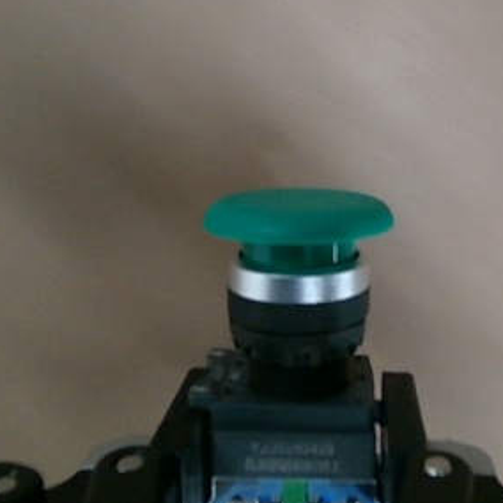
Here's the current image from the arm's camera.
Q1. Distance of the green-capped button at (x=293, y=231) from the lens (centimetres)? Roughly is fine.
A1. 13 cm

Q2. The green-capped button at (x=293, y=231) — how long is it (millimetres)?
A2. 37 mm

